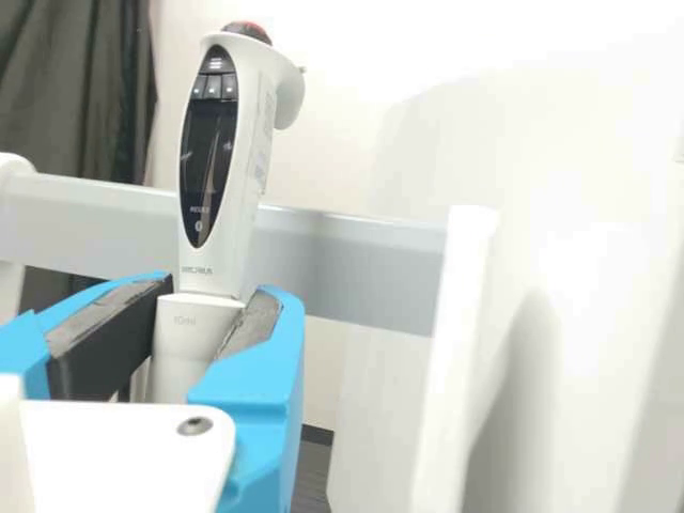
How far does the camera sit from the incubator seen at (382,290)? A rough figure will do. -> No incubator visible.
Locate the pipette with one point. -> (222,160)
Locate the crossbar with one point. -> (354,263)
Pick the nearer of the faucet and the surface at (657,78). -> Not found.
